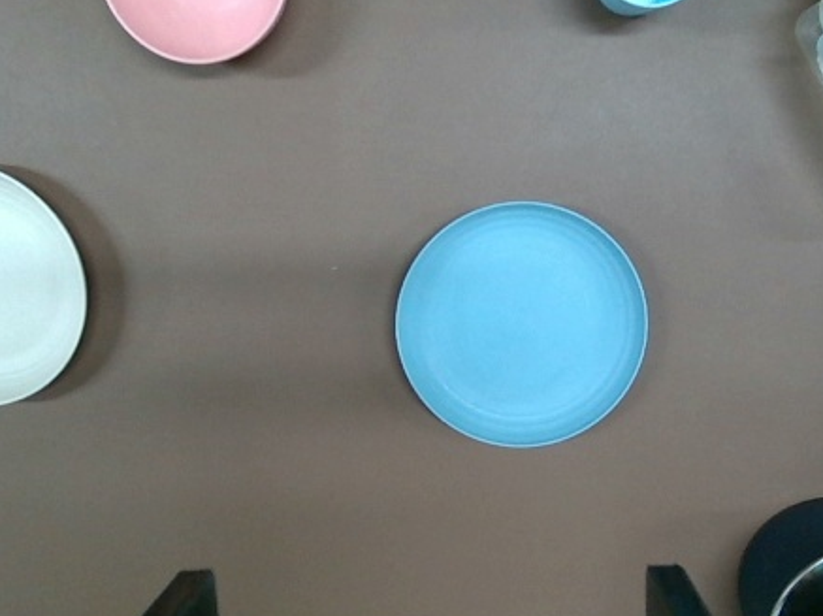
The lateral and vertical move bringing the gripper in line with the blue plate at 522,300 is 47 mm right and 19 mm up.
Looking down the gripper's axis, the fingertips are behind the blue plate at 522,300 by 434 mm.
